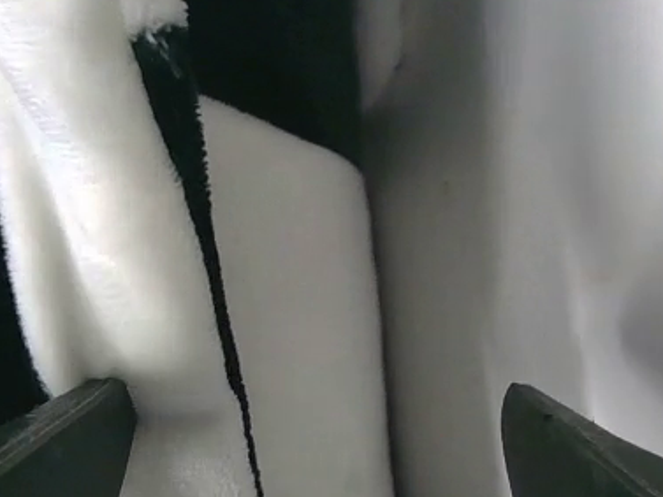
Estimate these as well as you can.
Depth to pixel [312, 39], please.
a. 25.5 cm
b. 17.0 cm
b
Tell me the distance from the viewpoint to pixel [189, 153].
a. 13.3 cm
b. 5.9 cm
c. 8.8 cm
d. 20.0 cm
a
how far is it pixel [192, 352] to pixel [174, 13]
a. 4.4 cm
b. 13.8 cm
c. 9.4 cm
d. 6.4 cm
d
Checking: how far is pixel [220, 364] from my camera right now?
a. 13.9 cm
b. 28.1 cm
a
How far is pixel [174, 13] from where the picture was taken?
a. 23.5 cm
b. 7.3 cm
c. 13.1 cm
c
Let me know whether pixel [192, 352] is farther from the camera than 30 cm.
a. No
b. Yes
a
